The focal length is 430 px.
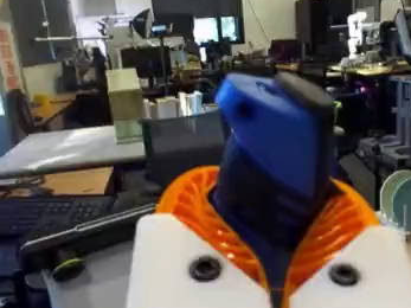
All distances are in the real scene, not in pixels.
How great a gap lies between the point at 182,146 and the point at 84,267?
5.000ft

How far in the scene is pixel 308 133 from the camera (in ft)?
0.50

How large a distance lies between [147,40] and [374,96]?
2.83m

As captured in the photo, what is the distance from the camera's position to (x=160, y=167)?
5.950 ft

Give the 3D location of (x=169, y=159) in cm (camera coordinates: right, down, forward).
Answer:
(-14.6, 2.2, 181.8)

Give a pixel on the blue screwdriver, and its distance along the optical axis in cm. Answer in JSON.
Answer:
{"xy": [271, 149], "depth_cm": 15.7}

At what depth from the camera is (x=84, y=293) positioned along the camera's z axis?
312mm

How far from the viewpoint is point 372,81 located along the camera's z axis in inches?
177.46

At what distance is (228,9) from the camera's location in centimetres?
604.0

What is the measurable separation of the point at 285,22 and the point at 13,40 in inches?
156.91

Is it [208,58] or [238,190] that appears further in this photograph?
[208,58]

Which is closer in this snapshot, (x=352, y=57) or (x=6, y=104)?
(x=6, y=104)

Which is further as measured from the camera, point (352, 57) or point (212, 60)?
point (212, 60)

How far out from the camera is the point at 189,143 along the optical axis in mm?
1848

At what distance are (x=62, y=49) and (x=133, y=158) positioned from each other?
3902 mm

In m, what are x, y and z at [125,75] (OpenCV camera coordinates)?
(-0.492, -0.499, 2.846)

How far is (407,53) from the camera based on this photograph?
13.480 feet

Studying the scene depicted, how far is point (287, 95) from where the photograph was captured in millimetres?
157
